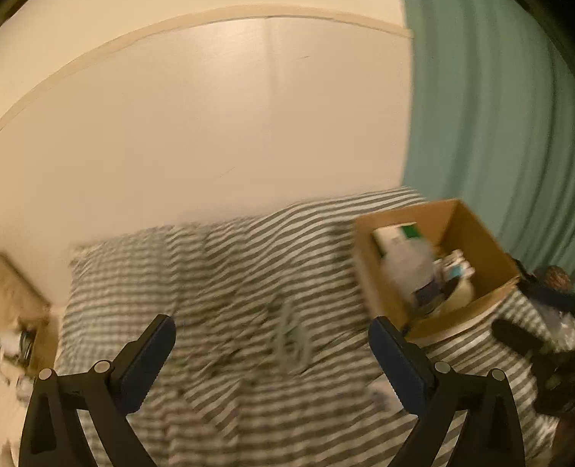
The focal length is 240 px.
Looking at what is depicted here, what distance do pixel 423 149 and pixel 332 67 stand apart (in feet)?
1.272

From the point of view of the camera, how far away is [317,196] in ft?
1.781

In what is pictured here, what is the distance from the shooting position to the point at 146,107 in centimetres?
33.0

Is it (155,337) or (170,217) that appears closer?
(155,337)

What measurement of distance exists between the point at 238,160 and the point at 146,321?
35.0 centimetres

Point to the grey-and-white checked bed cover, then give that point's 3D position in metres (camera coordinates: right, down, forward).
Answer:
(220,279), at (-0.121, 0.082, 0.405)

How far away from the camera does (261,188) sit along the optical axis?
49.7 centimetres

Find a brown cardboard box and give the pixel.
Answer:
(483, 241)

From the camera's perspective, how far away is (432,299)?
0.769 ft

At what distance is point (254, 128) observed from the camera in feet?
1.369

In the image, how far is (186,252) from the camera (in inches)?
16.56

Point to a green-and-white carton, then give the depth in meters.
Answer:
(395, 233), 0.340 meters

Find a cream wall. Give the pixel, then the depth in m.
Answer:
(204, 134), 0.399 m

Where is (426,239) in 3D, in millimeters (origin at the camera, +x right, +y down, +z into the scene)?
(264, 7, 390)

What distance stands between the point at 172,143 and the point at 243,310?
33.4 centimetres

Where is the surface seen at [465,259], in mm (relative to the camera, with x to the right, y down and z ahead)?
(326, 40, 336)

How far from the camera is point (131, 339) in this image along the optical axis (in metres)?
0.305

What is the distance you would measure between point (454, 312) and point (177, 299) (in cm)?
41.8

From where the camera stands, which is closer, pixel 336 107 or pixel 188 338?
pixel 188 338

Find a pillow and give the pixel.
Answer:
[120, 272]

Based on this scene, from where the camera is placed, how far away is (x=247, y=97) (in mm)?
379

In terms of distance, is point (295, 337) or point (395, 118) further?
point (395, 118)
